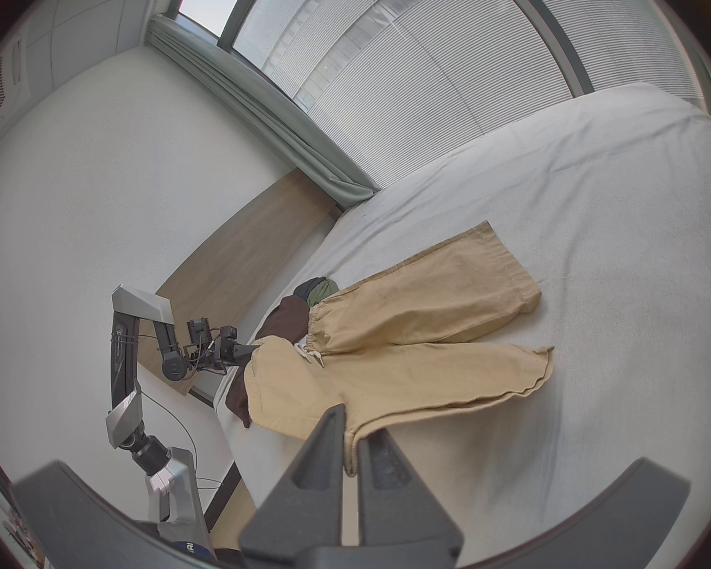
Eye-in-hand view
Please tell me the depth of point x=174, y=400 as seen from the camera.
Answer:
I'd estimate 70.3 cm.
Please tell me the depth of point x=272, y=184 as seen from the camera.
Answer:
I'd estimate 121.7 cm.
Please tell me the depth of point x=271, y=117 as seen from the camera.
Answer:
I'd estimate 105.7 cm.
Please tell me the depth of point x=186, y=397 as seen from the camera.
Answer:
I'd estimate 74.6 cm.
Please tell me the depth of point x=271, y=297 as seen from the camera.
Answer:
I'd estimate 109.3 cm.
Please tell me the depth of point x=318, y=141 as seen from the camera.
Answer:
I'd estimate 115.0 cm.
